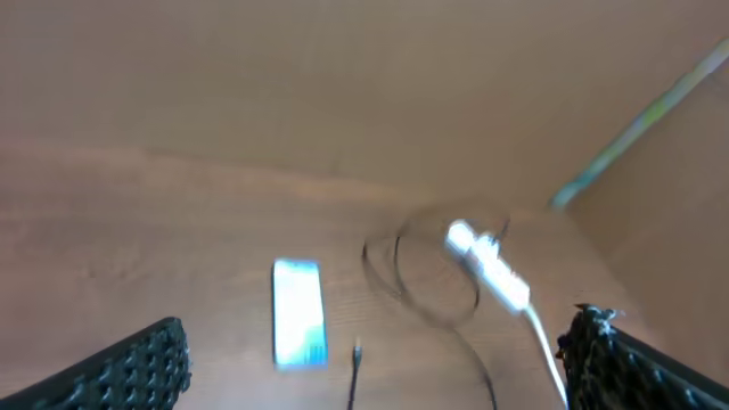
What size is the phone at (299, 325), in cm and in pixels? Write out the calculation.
Real size ≈ 16.9 cm
Endpoints: (298, 259), (301, 367)
Apparent size = √((301 - 298)² + (367 - 259)²) = 108 px
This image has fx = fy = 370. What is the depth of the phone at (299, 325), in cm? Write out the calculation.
Depth = focal length × real size / apparent size = 370 × 16.9 / 108 = 57.9 cm
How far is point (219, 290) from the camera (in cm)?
52.8
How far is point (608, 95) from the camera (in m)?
0.828
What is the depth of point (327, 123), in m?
0.705
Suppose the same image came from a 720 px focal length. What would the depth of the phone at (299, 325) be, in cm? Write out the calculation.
Depth = focal length × real size / apparent size = 720 × 16.9 / 108 = 112.7 cm
